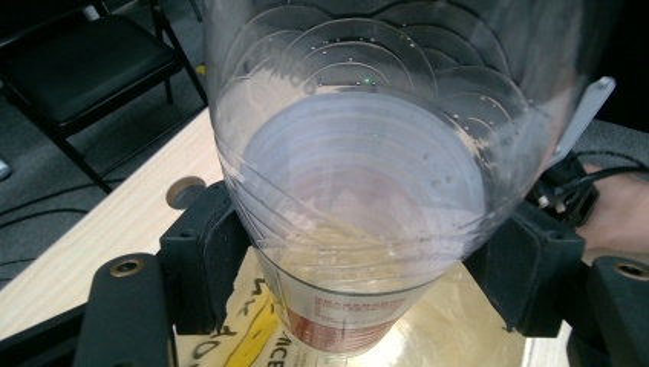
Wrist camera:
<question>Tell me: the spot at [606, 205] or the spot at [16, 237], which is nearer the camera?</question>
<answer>The spot at [606, 205], it seems.</answer>
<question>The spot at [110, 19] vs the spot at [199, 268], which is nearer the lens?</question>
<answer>Pretty sure it's the spot at [199, 268].</answer>
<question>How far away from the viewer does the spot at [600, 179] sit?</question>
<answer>Approximately 259 mm.</answer>
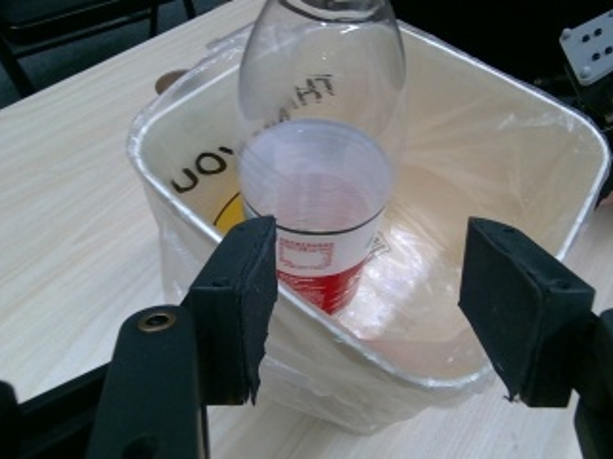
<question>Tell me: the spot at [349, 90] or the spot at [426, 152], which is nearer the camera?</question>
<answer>The spot at [349, 90], it seems.</answer>
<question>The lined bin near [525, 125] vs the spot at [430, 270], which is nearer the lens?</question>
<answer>Pretty sure it's the lined bin near [525, 125].</answer>
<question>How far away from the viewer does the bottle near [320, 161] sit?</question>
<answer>Approximately 135 mm.</answer>
